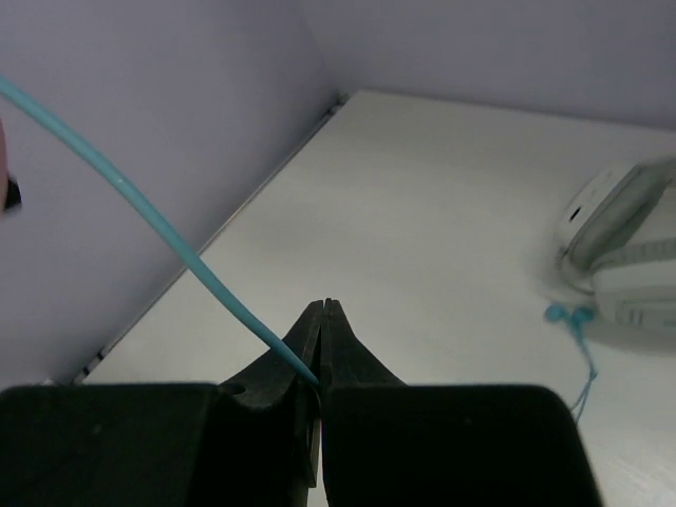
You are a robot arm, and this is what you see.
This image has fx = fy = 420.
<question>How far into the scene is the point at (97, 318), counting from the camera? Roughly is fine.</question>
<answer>68 centimeters</answer>
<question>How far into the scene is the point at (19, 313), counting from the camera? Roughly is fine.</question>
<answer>60 centimeters</answer>
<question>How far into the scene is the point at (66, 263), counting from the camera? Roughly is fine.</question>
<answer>62 centimeters</answer>
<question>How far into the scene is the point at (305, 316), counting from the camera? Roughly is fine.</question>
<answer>13 centimeters</answer>
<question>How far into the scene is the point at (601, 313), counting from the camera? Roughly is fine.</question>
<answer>35 centimeters</answer>
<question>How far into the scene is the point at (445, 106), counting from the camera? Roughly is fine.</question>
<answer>67 centimeters</answer>
